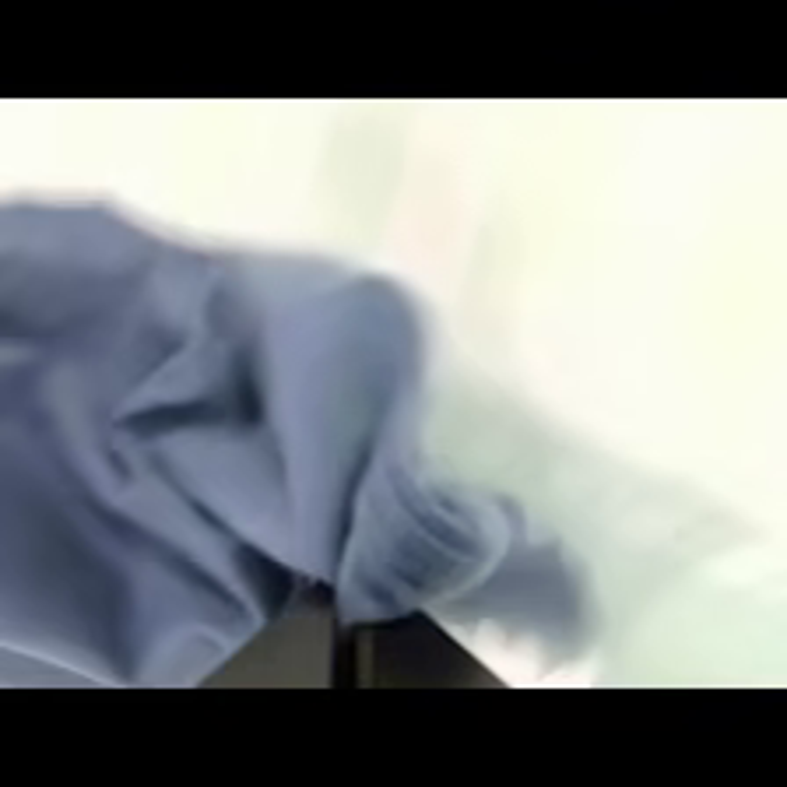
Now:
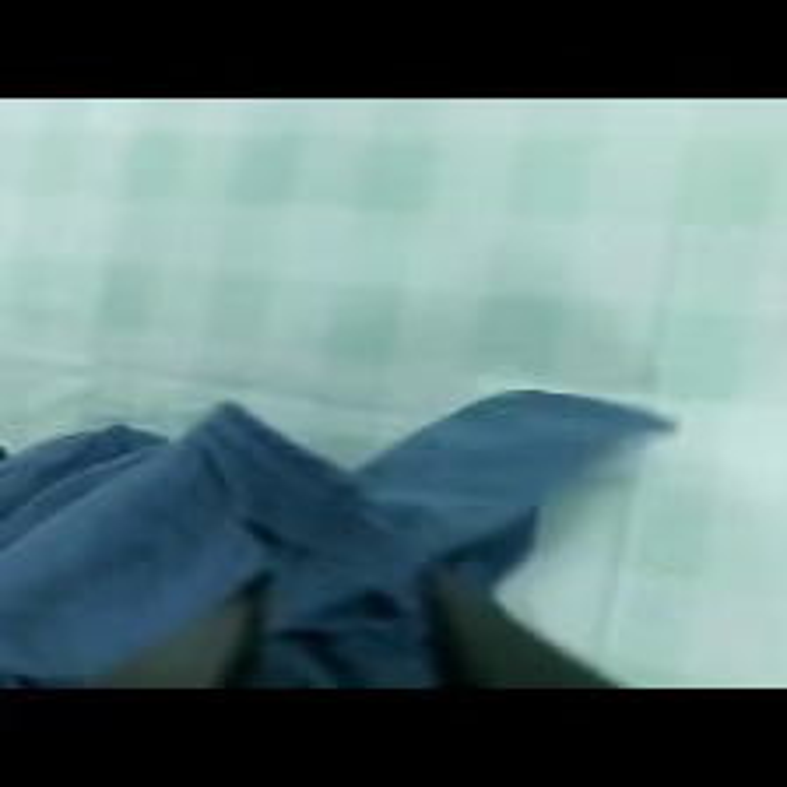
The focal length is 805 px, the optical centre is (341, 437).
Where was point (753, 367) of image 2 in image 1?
out of view
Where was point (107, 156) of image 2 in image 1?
out of view
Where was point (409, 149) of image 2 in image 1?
out of view
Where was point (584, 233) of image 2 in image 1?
out of view
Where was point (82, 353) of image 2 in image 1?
out of view
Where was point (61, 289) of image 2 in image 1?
out of view
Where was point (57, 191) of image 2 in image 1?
out of view
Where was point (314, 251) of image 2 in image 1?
out of view
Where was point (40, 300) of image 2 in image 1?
out of view
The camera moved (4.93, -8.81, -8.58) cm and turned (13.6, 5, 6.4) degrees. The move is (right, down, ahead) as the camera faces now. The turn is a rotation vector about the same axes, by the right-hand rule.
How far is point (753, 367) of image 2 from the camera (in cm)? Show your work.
In image 1: out of view, so can't triangulate
Depth ≈ 34.0 cm
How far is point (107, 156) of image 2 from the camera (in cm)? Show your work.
In image 1: out of view, so can't triangulate
Depth ≈ 50.5 cm
